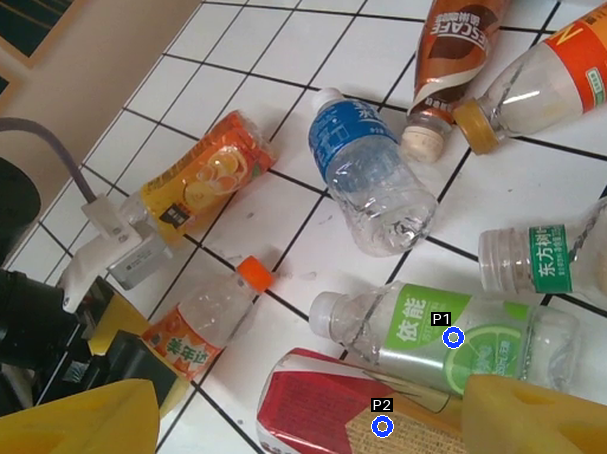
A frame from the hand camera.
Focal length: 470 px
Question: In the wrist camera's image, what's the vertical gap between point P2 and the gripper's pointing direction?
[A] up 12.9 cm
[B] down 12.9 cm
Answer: B

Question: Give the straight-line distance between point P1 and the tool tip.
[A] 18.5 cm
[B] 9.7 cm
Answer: A

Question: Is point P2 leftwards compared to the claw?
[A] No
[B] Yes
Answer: A

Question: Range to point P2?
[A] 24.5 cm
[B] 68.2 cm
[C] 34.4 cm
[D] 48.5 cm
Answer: A

